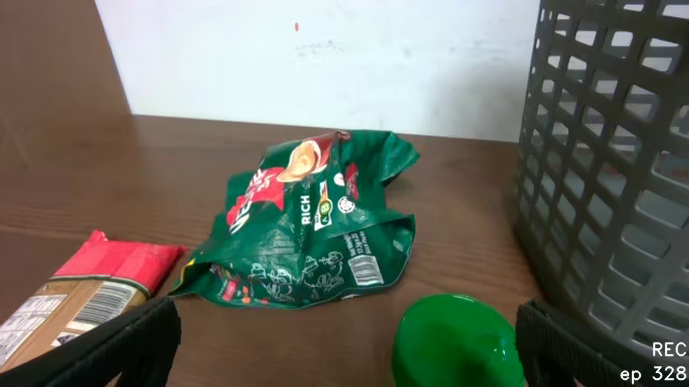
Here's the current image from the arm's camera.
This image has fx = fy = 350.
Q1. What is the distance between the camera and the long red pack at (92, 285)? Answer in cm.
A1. Relative to the camera, the long red pack at (92, 285) sits at a depth of 28.3 cm.

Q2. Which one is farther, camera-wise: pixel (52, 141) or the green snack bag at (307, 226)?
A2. Comparing pixel (52, 141) with the green snack bag at (307, 226), the object at greater depth is pixel (52, 141).

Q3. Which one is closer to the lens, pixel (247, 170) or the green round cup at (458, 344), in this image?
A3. Of pixel (247, 170) and the green round cup at (458, 344), the lower depth value goes to the green round cup at (458, 344).

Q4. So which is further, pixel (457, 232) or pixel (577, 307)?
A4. In this photo, of pixel (457, 232) and pixel (577, 307), the more distant one is pixel (457, 232).

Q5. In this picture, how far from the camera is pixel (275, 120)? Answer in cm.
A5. From where the picture was taken, pixel (275, 120) is about 65.2 cm away.

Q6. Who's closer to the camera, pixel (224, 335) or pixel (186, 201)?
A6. Of pixel (224, 335) and pixel (186, 201), the lower depth value goes to pixel (224, 335).

